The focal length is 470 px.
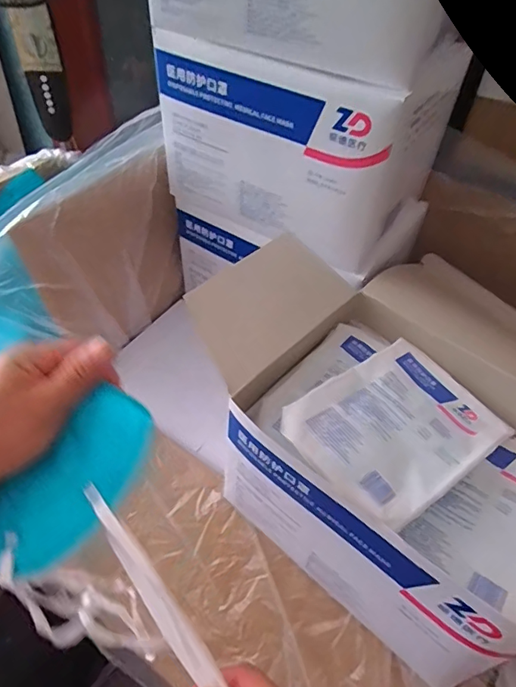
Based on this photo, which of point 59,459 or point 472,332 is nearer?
point 59,459

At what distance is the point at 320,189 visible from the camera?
1.513 ft

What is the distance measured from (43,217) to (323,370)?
322 millimetres

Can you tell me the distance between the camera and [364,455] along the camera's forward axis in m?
0.377

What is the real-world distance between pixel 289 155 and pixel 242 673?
41.2cm

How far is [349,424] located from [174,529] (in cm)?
24.0

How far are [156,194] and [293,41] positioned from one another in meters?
0.254

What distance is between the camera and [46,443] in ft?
0.890

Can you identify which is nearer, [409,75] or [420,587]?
[420,587]

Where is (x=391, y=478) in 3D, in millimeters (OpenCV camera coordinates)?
(103, 105, 366)

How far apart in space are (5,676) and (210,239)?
0.500 metres

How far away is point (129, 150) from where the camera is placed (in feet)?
1.842

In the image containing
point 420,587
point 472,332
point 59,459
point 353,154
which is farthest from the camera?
point 472,332

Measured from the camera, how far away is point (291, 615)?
46.7 centimetres

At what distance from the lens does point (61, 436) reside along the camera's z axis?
0.274 meters

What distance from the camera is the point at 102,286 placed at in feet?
1.797

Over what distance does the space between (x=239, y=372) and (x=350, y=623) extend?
269 mm

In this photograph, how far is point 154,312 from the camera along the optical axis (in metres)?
0.677

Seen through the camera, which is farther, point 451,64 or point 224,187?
point 224,187

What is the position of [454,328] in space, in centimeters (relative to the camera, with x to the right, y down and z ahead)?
(21.1, -1.6, 50.8)

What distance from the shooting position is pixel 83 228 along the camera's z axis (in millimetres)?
510

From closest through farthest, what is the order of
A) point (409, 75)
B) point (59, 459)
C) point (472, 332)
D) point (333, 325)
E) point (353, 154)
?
point (59, 459)
point (409, 75)
point (353, 154)
point (333, 325)
point (472, 332)

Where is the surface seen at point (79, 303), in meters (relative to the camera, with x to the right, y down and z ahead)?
(-0.204, -0.046, 0.542)
